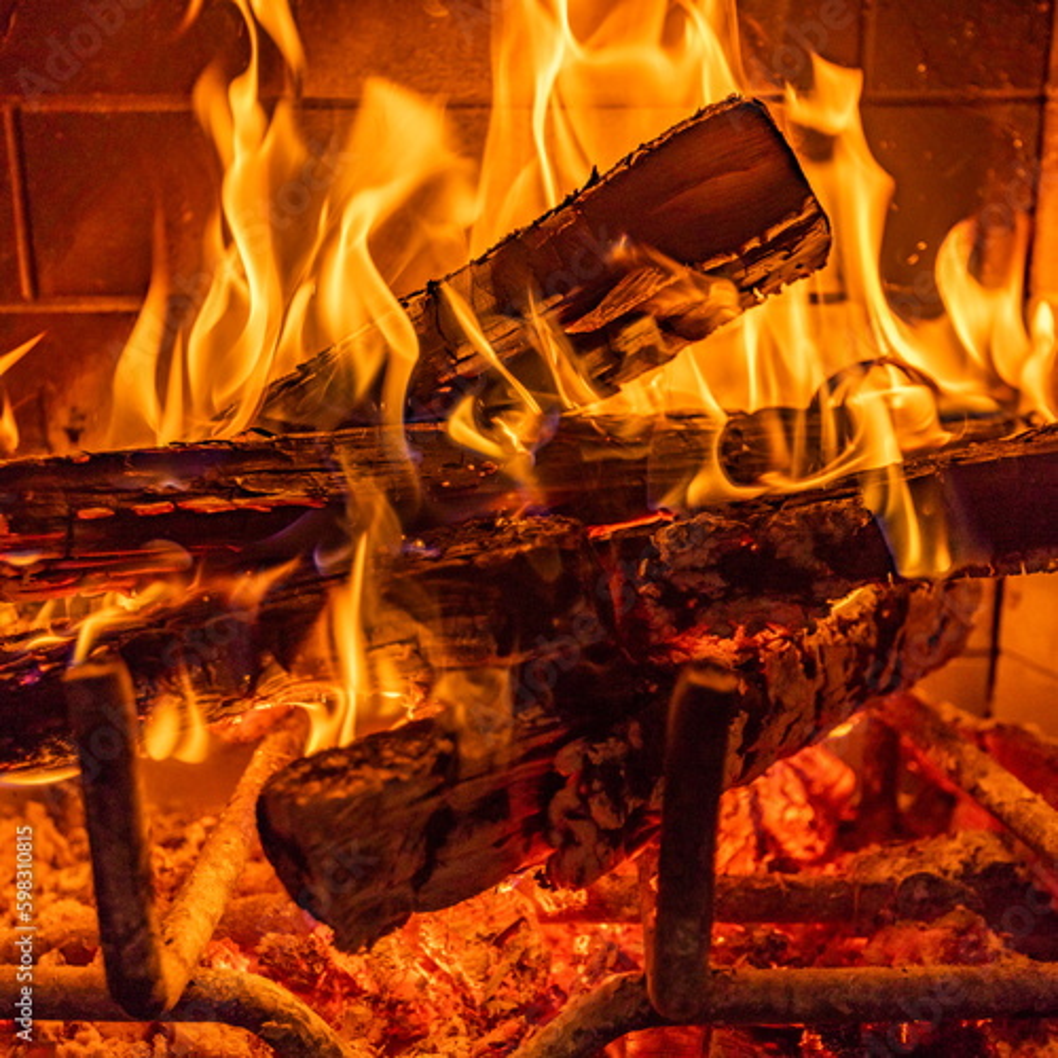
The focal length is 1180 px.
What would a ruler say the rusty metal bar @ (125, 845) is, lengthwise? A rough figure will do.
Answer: It's about 6 in long.
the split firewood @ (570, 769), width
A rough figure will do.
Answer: Around 4 in, I'd say.
